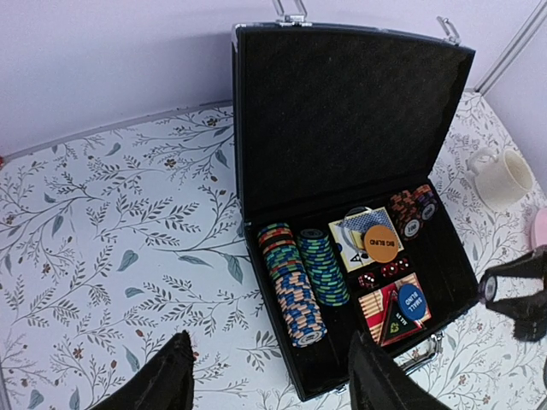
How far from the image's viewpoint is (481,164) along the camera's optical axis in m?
0.451

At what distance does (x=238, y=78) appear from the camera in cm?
21.4

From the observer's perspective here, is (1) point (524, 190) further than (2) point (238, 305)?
Yes

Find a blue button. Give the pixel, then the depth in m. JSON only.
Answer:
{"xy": [412, 302], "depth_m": 0.307}

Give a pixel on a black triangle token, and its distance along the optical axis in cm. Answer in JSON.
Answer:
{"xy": [395, 320], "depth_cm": 30.3}

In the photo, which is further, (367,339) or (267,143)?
(267,143)

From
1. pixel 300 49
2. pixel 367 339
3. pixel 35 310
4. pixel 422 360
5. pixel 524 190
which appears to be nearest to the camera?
pixel 367 339

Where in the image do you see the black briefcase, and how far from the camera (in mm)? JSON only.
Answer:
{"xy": [342, 112], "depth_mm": 279}

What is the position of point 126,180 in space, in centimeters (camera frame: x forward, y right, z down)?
(35.9, -19.4, -2.7)

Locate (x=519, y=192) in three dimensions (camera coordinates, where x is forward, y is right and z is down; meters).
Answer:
(0.383, 0.436, -0.015)

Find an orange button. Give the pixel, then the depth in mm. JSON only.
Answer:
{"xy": [382, 243], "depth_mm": 335}

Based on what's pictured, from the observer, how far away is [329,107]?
26.9cm

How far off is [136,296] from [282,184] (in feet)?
0.693

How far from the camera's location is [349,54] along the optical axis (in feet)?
0.769

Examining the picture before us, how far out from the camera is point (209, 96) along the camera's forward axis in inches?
17.47

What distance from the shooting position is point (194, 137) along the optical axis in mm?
406

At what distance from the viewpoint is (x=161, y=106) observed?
0.424 m

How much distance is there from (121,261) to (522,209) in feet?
2.443

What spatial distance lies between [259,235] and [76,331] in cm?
24.9

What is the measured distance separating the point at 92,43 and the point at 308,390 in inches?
18.60

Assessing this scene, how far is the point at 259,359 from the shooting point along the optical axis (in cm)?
29.1
